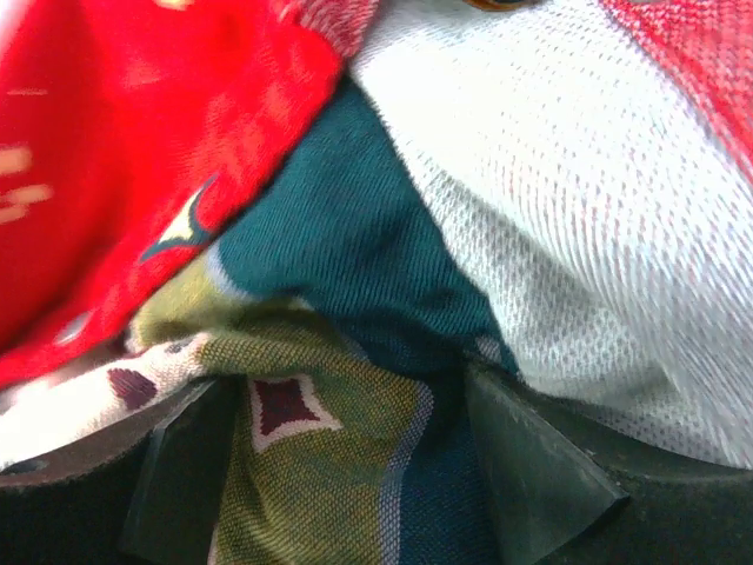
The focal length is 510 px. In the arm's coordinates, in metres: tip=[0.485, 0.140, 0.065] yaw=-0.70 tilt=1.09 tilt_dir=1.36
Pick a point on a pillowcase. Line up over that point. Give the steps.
Pillowcase: at (322, 236)
Where the gripper would land: (352, 380)
Offset right in the image ≈ 0.019 m (measured parallel to the ground, though from here the point appears left of the landing spot)
Offset up in the image ≈ 0.035 m
Image right, in the arm's axes = (cos(yaw), sin(yaw)) = (cos(-0.70), sin(-0.70)) = (0.765, -0.644)
Image up, in the arm's axes = (-sin(yaw), cos(yaw)) = (0.644, 0.765)
Move = offset right × image right + offset up × image up = 0.019 × (0.765, -0.644) + 0.035 × (0.644, 0.765) = (0.037, 0.015) m
Target = tip + move = (0.485, 0.140) + (0.037, 0.015) = (0.522, 0.155) m
Distance to move = √(0.037² + 0.015²) = 0.040 m
Lined up already (within 0.02 m)? 0.040 ≥ 0.02, so no
